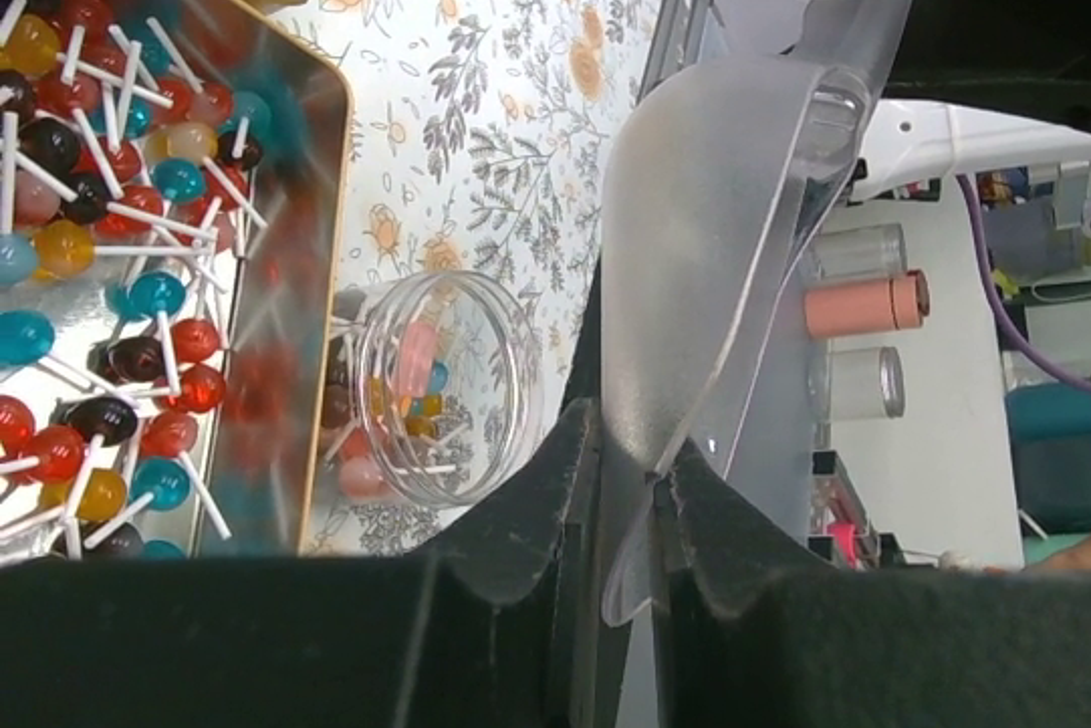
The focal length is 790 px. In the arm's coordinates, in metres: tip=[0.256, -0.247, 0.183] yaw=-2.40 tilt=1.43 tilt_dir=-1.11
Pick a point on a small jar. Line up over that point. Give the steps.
Small jar: at (428, 386)
Spot straight below the gripper: (123, 476)
Error right in the picture ≈ 0.098 m
Error up in the picture ≈ 0.051 m
Picture right, in the arm's axes = (cos(yaw), sin(yaw)) = (cos(-2.40), sin(-2.40)) = (-0.737, -0.675)
Picture up, in the arm's axes = (-sin(yaw), cos(yaw)) = (0.675, -0.737)
Move = error right × picture right + error up × picture up = 0.098 × (-0.737, -0.675) + 0.051 × (0.675, -0.737) = (-0.038, -0.104) m
Goal = tip + move = (0.256, -0.247) + (-0.038, -0.104) = (0.218, -0.351) m
Length of the move = √((-0.038)² + (-0.104)²) = 0.111 m
Lined up before the move (within 0.02 m)? 0.111 ≥ 0.02, so no
